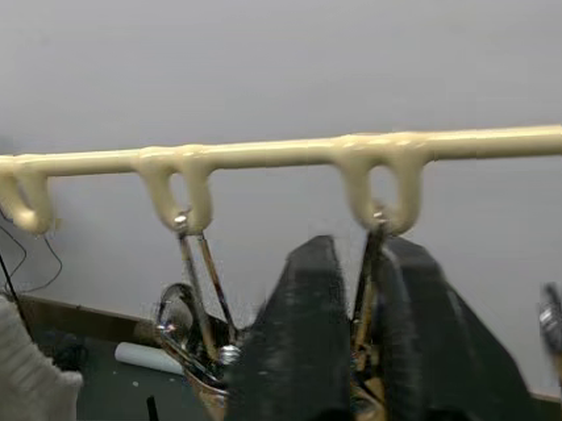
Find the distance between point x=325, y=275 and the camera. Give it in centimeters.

8 cm

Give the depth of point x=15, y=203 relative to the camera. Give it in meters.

0.17 m

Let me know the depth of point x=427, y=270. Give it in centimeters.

8 cm

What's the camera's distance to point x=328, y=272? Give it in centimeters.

8 cm

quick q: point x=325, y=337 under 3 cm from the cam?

No

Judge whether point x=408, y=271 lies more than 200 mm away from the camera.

No

